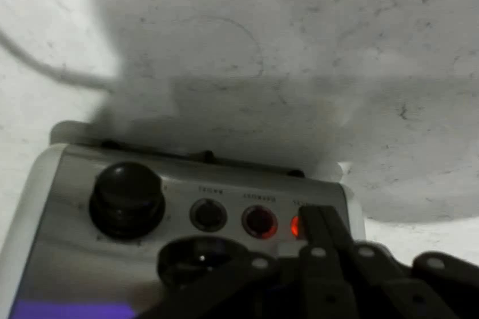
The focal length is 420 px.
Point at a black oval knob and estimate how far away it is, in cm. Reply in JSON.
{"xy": [127, 200], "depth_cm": 15.5}
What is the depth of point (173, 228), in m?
0.172
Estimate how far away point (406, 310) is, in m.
0.092
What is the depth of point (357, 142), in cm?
21.6
